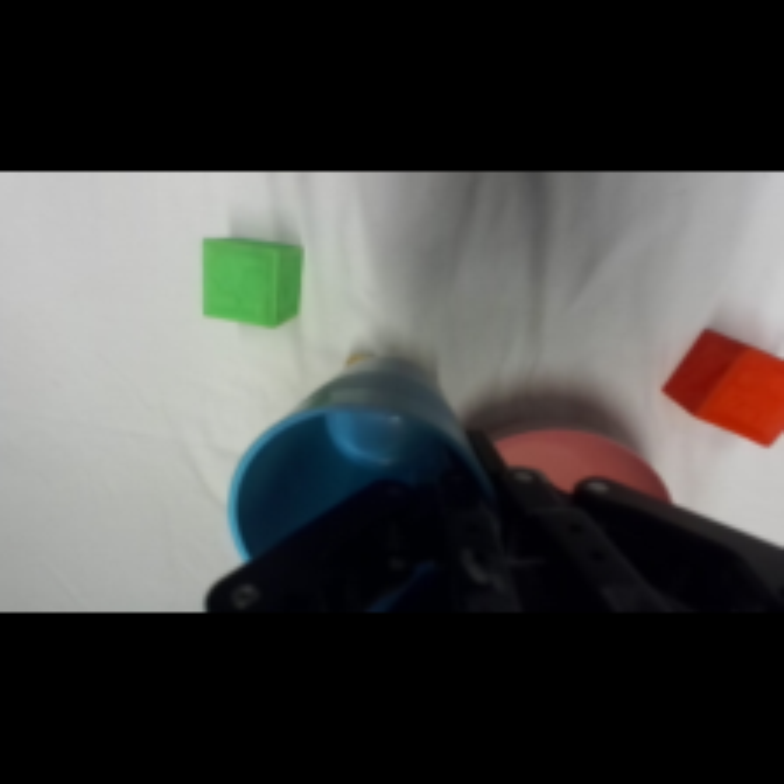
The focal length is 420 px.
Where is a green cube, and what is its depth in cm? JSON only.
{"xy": [250, 281], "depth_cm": 30.6}
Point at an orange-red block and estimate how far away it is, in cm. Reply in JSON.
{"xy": [733, 386], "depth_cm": 28.0}
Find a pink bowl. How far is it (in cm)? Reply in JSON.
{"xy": [579, 460], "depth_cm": 36.2}
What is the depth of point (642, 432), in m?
0.352
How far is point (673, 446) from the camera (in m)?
0.352
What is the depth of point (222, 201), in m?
0.338
